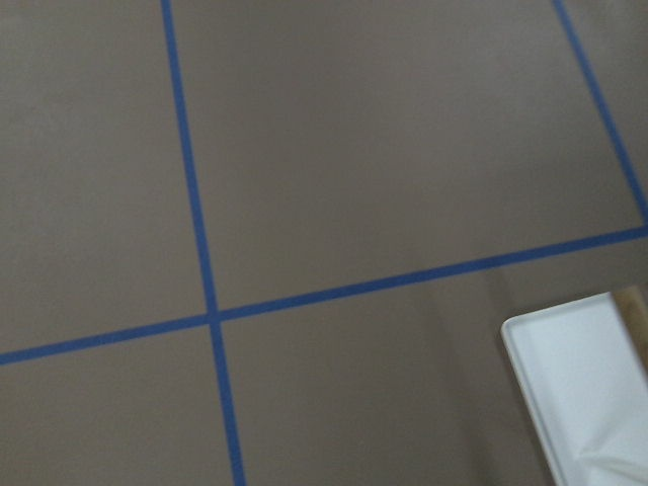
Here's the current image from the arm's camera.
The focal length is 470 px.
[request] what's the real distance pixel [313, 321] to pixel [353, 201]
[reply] It comes to 115 mm.
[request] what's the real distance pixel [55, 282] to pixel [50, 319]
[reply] It comes to 33 mm.
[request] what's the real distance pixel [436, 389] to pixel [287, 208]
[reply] It comes to 205 mm.
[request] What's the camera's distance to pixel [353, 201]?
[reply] Its depth is about 435 mm.
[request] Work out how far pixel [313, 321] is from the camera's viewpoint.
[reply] Depth: 410 mm.
